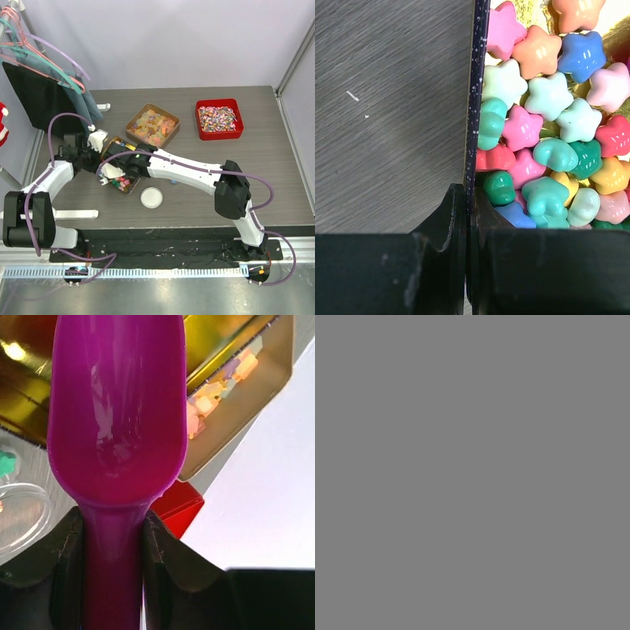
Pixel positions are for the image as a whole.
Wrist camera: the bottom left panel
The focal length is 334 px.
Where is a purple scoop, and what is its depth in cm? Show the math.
Pixel: (113, 396)
Endpoints: (53, 472), (178, 472)
Size in the image = 178 − 53 = 125 px
Real size ≈ 4.3 cm
Depth = focal length × real size / size in the image = 334 × 4.3 / 125 = 11.5 cm
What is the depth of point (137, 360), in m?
0.115
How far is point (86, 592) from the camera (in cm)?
11.5
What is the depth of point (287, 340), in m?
0.334
